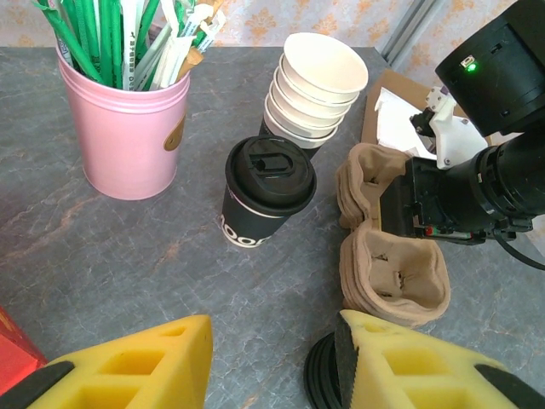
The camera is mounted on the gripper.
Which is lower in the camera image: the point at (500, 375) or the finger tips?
the point at (500, 375)
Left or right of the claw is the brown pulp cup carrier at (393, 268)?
right
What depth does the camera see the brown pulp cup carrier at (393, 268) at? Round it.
15 in
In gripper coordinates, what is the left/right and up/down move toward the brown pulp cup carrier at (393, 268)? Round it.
6 in right; 7 in down
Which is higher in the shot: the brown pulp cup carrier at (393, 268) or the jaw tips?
the brown pulp cup carrier at (393, 268)
